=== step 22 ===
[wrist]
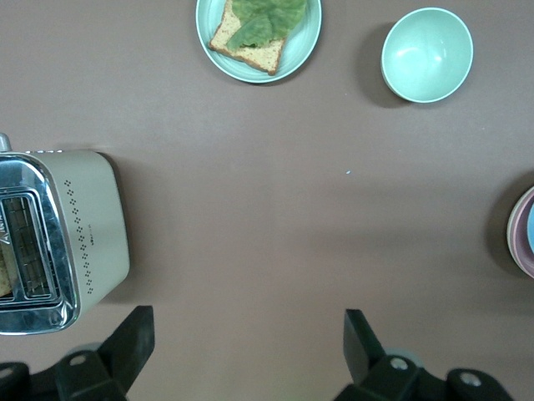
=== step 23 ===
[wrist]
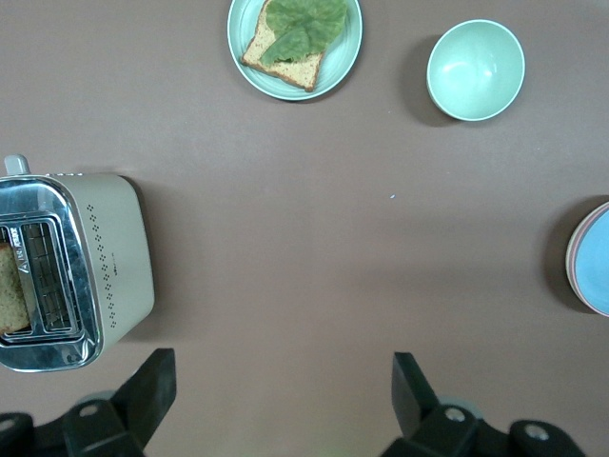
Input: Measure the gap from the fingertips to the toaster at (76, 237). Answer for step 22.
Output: 38cm
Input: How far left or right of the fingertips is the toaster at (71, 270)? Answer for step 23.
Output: 28cm left
